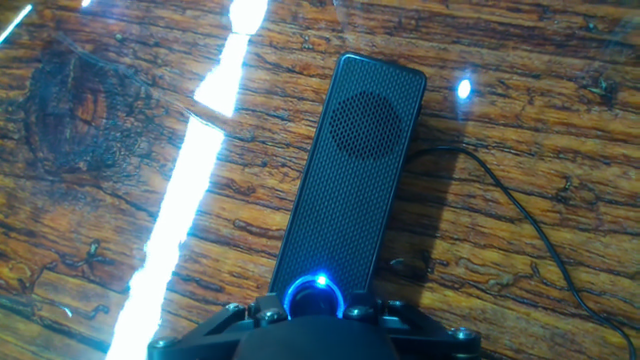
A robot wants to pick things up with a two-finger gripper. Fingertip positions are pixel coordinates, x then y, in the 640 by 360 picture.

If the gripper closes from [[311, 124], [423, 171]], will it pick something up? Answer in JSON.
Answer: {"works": true}

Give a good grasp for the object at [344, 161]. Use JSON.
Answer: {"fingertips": [[298, 168], [413, 199]]}

